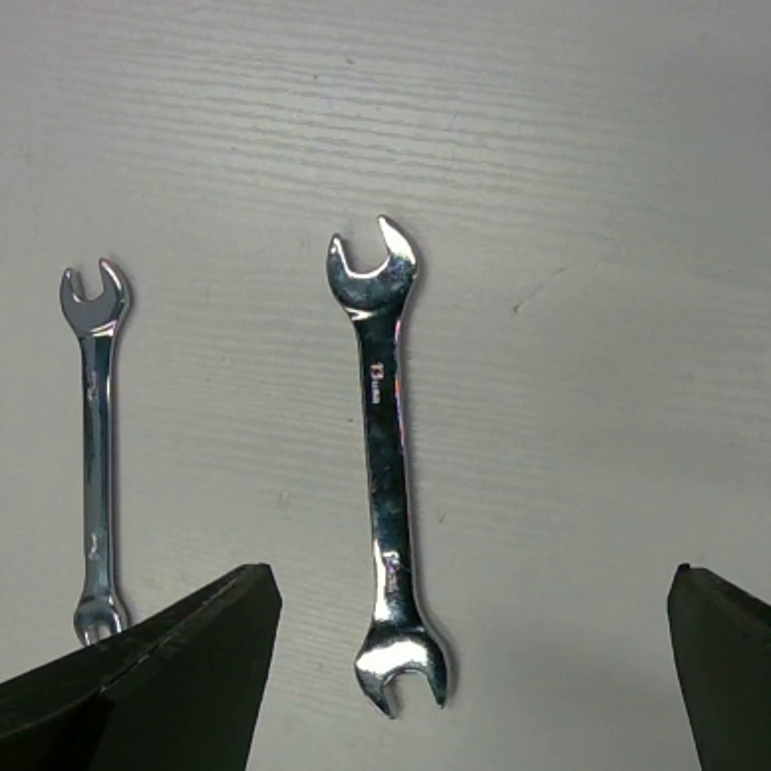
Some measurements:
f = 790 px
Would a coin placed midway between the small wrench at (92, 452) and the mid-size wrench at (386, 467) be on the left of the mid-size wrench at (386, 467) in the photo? yes
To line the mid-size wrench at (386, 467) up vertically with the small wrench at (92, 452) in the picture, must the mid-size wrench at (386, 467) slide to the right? no
